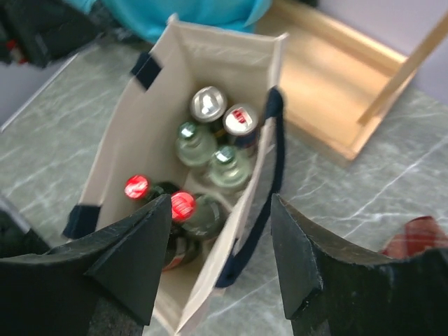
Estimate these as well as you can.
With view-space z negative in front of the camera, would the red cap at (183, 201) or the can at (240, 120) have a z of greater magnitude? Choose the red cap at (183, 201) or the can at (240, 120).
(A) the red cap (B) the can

B

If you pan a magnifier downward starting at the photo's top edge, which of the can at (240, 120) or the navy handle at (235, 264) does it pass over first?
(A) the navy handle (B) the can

B

